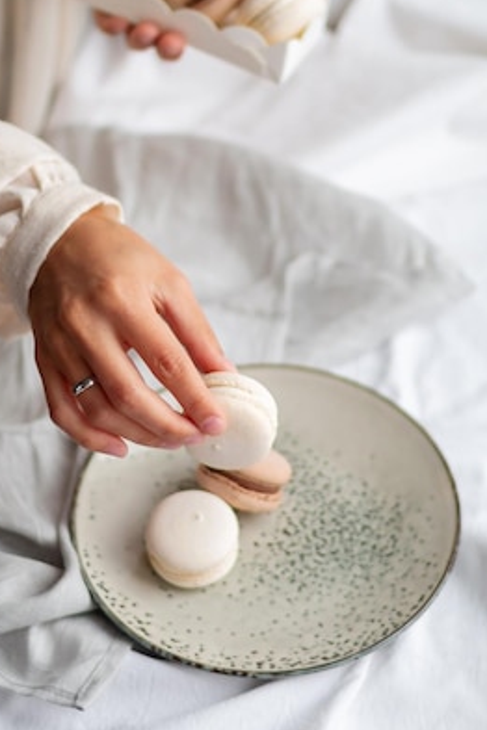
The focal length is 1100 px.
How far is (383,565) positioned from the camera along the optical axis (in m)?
0.77

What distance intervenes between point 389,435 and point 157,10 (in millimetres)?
407

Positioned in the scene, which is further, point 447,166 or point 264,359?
point 447,166

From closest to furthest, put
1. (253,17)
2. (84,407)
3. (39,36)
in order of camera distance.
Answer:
(84,407), (253,17), (39,36)

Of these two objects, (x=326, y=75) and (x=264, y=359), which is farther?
(x=326, y=75)

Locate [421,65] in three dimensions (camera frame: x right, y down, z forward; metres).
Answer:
(0.19, -0.31, 1.18)

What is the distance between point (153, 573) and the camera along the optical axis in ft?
2.52

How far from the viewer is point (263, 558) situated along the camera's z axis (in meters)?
0.78

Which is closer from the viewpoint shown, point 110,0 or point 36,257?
point 36,257

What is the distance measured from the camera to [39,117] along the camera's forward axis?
1193 mm

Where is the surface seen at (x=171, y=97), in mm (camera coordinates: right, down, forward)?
(-77, -287, 1200)

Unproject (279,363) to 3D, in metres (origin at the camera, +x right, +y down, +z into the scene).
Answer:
(0.03, 0.00, 0.92)

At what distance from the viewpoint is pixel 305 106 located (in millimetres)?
1189

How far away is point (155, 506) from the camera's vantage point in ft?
2.64

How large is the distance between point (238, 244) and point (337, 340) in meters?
0.15

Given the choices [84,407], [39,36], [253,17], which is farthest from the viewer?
[39,36]

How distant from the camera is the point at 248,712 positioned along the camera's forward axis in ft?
2.26

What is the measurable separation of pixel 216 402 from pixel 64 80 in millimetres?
629

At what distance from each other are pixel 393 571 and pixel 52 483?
262 millimetres

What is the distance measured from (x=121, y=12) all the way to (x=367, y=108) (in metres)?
0.31

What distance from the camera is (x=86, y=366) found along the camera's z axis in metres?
0.69

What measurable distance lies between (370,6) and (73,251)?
66cm

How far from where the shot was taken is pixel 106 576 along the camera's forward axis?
2.48 ft
